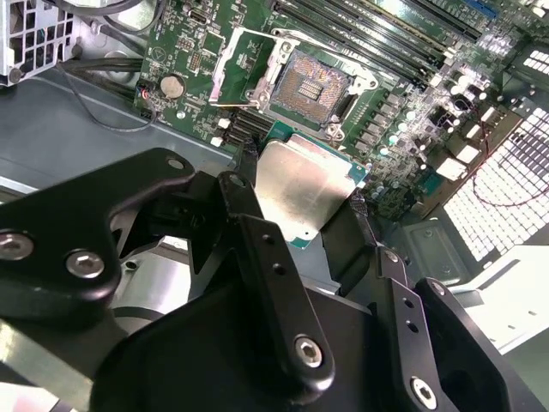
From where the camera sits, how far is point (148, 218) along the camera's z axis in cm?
10.1

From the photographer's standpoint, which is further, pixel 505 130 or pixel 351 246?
pixel 505 130

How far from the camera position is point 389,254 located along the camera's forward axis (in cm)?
12.0

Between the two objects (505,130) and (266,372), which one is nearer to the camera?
(266,372)

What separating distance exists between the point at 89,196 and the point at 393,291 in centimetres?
8.3

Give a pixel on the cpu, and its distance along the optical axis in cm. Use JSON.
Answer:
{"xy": [299, 183], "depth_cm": 14.6}

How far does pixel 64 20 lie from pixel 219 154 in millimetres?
165

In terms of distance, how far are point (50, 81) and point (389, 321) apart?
0.34 metres

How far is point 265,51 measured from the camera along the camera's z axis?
0.29m

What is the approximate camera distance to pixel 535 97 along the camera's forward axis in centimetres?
27.4

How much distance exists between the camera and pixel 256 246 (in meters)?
0.08

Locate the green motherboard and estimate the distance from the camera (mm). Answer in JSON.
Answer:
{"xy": [184, 45], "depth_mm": 286}

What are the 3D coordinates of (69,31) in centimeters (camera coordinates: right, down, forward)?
(-17.2, -14.6, 28.4)

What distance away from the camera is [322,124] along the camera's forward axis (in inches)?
12.57

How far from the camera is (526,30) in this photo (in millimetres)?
255

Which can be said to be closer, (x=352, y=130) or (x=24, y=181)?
(x=24, y=181)

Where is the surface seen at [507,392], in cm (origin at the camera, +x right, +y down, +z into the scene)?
(5.5, 4.4, 7.9)

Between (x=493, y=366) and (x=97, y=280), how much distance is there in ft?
0.31

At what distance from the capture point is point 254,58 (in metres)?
0.29
